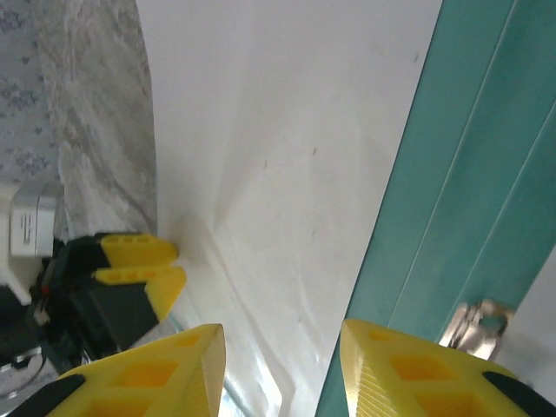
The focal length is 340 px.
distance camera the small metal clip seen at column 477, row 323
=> 0.125 meters
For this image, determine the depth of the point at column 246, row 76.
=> 0.186 meters
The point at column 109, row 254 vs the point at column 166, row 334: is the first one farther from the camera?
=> No
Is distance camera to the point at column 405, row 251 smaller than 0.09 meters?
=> No
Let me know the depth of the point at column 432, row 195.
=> 0.126 meters
